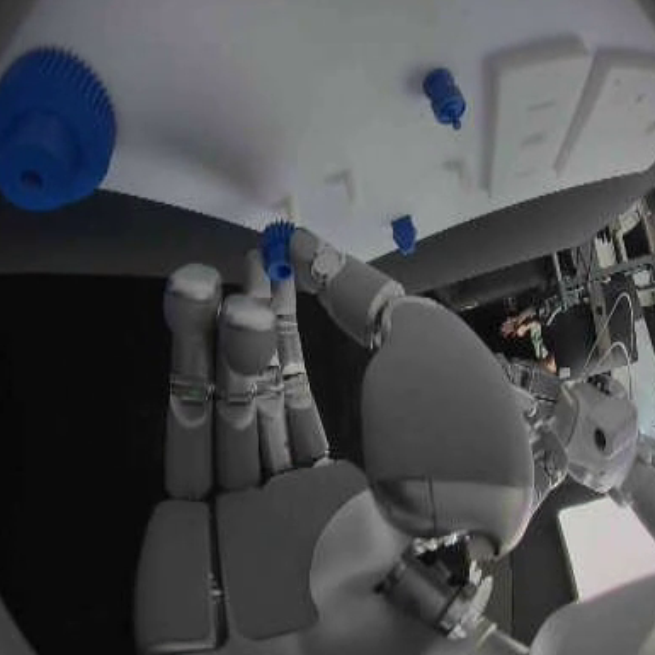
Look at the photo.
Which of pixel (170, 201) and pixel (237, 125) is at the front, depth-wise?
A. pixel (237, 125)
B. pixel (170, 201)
A
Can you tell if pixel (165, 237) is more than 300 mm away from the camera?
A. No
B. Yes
A
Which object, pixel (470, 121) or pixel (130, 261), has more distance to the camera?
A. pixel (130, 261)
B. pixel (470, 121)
A
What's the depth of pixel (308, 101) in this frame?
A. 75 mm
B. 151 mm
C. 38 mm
A
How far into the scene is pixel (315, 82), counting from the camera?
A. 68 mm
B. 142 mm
A
